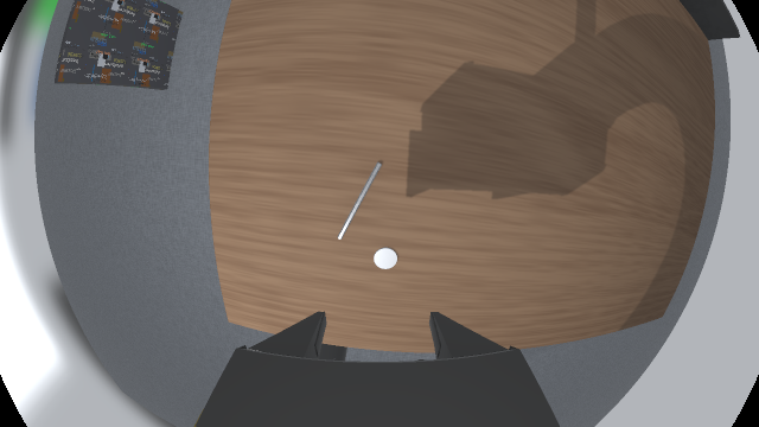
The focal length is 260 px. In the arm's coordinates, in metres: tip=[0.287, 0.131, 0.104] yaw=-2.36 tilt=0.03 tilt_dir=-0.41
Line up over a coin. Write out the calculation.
Coin: pixel (386, 257)
Spot straight below the gripper: (379, 247)
Gap right in the picture ≈ 0.006 m
Gap up in the picture ≈ -0.011 m
Picture right, in the arm's axes = (cos(yaw), sin(yaw)) = (cos(-2.36), sin(-2.36)) = (-0.710, -0.704)
Picture up, in the arm's axes = (-sin(yaw), cos(yaw)) = (0.704, -0.710)
Move = gap right × picture right + gap up × picture up = 0.006 × (-0.710, -0.704) + (-0.011) × (0.704, -0.710) = (-0.012, 0.004) m
Goal = tip + move = (0.287, 0.131) + (-0.012, 0.004) = (0.275, 0.135) m
Distance to move = √((-0.012)² + 0.004²) = 0.013 m
Already lined up (within 0.02 m)? 0.013 < 0.02, so yes
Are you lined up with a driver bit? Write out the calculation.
Driver bit: pixel (359, 199)
Spot straight below the gripper: (379, 247)
Gap right in the picture ≈ -0.017 m
Gap up in the picture ≈ 0.047 m
Picture right, in the arm's axes = (cos(yaw), sin(yaw)) = (cos(-2.36), sin(-2.36)) = (-0.710, -0.704)
Picture up, in the arm's axes = (-sin(yaw), cos(yaw)) = (0.704, -0.710)
Move = gap right × picture right + gap up × picture up = -0.017 × (-0.710, -0.704) + 0.047 × (0.704, -0.710) = (0.045, -0.021) m
Goal = tip + move = (0.287, 0.131) + (0.045, -0.021) = (0.332, 0.110) m
Distance to move = √(0.045² + (-0.021)²) = 0.050 m
Lined up (within 0.02 m)? 0.050 ≥ 0.02, so no
